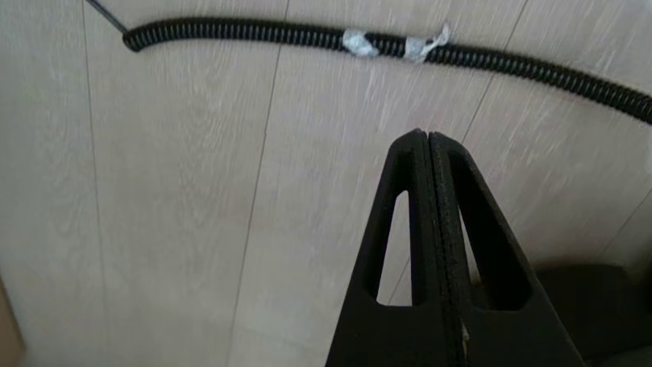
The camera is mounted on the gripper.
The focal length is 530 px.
Distance from pixel x=647, y=281 to pixel x=177, y=144? I need it in metres. Roughly is fine. Digits only.
=> 0.57
distance from pixel x=60, y=213 to pixel x=492, y=12? I need it in metres. Roughly is fine. Digits only.
=> 0.62
Pixel x=266, y=330 — depth? I need it in metres. Roughly is fine. Digits only.
=> 0.80
Depth to pixel x=177, y=144, please. I need it in metres. Roughly is fine. Digits only.
=> 0.62
Can you estimate how far pixel x=102, y=104 is from pixel x=492, y=11? I need it in metres. Roughly is fine. Digits only.
=> 0.44
Camera distance of pixel x=492, y=11? I need it in metres. Roughly is fine. Digits only.
=> 0.44
Pixel x=647, y=281 is how far from the camera? I need it in metres. Roughly is fine. Digits only.
=> 0.57
